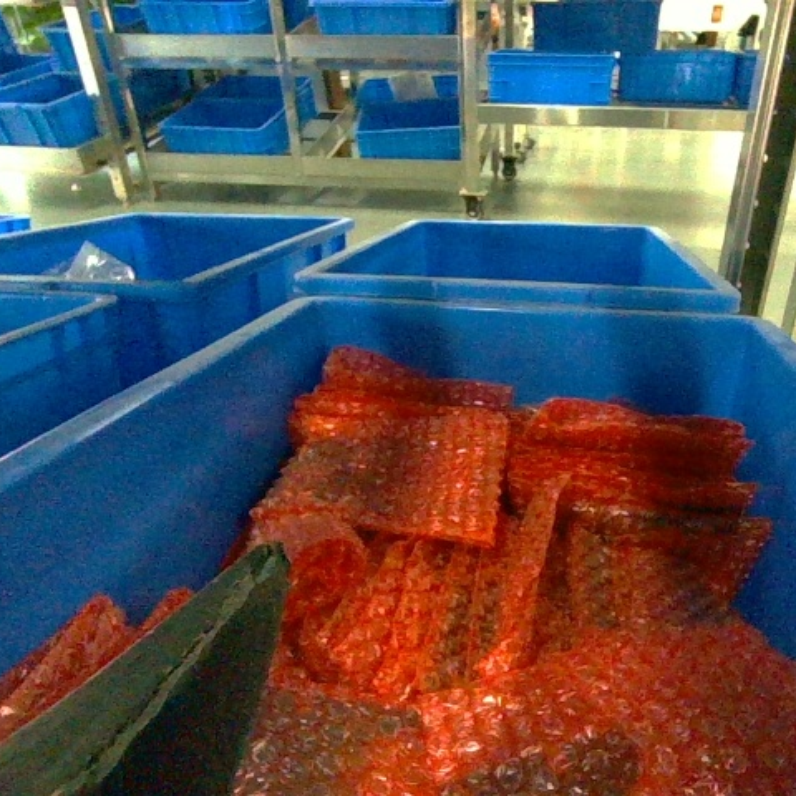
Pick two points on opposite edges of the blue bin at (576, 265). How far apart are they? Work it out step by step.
True size ≈ 34.7 cm
Endpoints: (333, 257), (711, 270)
Size in the image = √((711 − 333)² + (270 − 257)²) = 378 px
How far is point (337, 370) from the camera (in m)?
0.468
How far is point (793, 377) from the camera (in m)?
0.379
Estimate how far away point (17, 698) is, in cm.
22.5
